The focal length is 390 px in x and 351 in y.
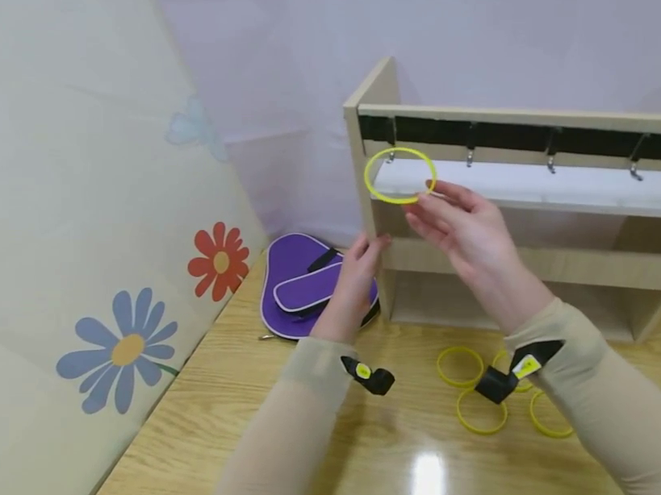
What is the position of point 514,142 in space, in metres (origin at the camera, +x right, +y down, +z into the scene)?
(0.178, -0.114, 0.356)

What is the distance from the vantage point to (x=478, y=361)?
55.4cm

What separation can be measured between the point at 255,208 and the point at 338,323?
37.2cm

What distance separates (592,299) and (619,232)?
0.455 feet

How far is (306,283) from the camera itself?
2.287 ft

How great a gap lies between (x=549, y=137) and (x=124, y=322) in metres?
0.549

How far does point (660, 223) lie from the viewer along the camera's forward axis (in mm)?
538

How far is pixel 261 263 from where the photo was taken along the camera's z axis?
0.807 m

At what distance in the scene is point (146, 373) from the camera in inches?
23.59

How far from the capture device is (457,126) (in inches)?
14.33

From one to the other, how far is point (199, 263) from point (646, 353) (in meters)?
0.706

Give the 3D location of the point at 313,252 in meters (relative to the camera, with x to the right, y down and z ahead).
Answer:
(-0.030, 0.011, 0.784)

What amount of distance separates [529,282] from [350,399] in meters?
0.337

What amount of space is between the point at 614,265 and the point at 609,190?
0.120m

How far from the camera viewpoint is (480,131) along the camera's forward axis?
36.0 centimetres

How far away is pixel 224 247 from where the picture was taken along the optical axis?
733mm

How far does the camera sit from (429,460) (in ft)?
1.543

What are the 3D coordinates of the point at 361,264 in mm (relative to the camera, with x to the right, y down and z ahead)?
(39, 24, 499)
